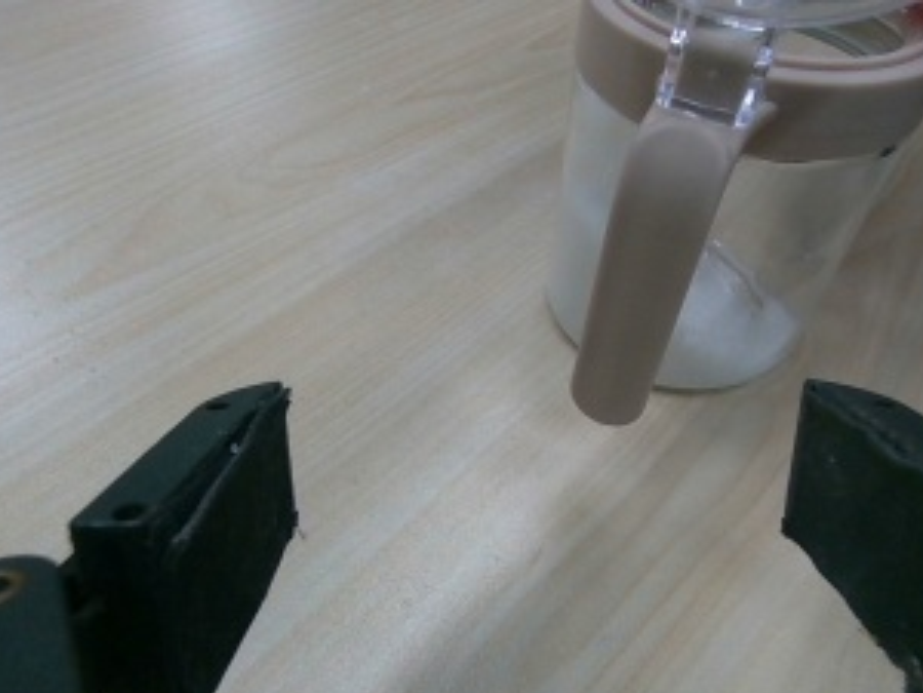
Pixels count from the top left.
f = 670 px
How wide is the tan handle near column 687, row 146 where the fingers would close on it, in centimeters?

1.8 cm

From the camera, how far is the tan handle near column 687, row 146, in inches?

4.4 in

